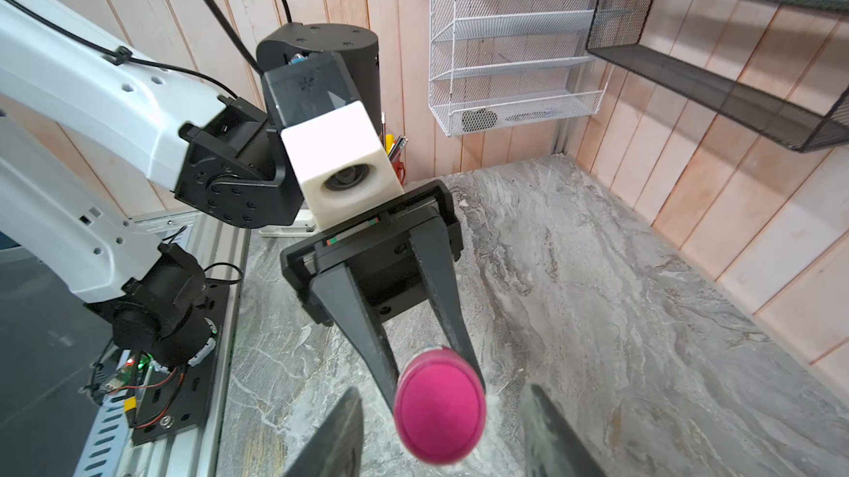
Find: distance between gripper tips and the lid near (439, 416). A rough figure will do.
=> 2cm
